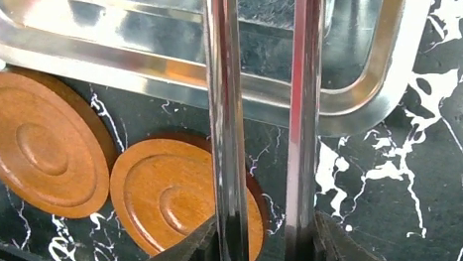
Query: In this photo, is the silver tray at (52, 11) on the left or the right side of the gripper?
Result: left
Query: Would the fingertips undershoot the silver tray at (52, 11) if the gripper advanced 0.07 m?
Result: yep
